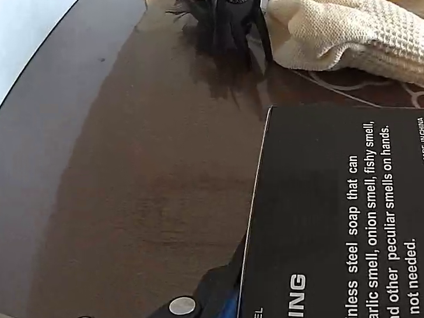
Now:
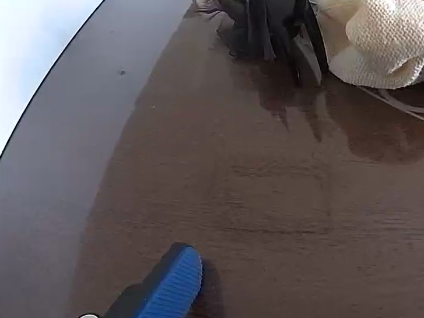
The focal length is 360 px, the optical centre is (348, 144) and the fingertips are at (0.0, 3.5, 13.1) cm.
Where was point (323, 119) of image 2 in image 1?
[263, 99]
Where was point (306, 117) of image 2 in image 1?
[249, 98]
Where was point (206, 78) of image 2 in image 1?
[170, 66]
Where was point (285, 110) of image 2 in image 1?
[233, 93]
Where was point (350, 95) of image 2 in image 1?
[286, 79]
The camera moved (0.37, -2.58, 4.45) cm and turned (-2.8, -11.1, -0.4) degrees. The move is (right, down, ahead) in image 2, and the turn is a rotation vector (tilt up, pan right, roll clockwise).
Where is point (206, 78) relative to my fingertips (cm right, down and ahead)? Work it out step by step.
Same point in image 1: (170, 66)
Lens distortion: too large to triangulate
Depth ~ 16.2 cm
Right of the camera ~ -6.8 cm
Down from the camera ~ -3.2 cm
From the fingertips = (right, down, depth) - fingertips = (-6.8, -3.2, 16.2) - (0.0, 3.5, 13.1) = (-6.8, -6.7, 3.1) cm
If I closed now, would that point be between the fingertips? no
